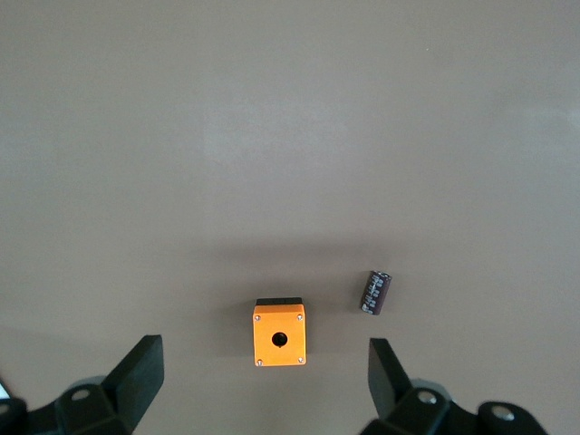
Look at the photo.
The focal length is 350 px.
Does the end effector need a leftward or rightward shift to align with the small black cylinder at (379, 281)?
=> right
Along the gripper's pointing direction, would the small black cylinder at (379, 281) lie beyond a 23 centimeters advance? True or false?
=> true
